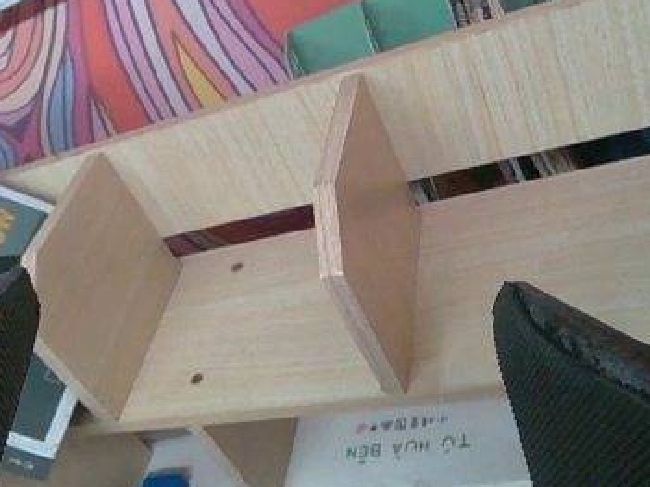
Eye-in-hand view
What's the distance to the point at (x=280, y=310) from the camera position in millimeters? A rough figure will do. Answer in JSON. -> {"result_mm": 460}
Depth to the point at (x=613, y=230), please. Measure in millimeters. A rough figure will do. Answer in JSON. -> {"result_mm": 396}
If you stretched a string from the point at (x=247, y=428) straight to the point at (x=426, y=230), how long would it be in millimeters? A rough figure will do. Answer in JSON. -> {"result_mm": 171}
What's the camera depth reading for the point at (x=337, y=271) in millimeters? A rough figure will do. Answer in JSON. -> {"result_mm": 322}
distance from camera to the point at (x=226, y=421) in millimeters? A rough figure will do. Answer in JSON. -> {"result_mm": 421}
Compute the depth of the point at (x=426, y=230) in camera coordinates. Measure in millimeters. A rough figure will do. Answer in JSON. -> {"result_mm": 457}
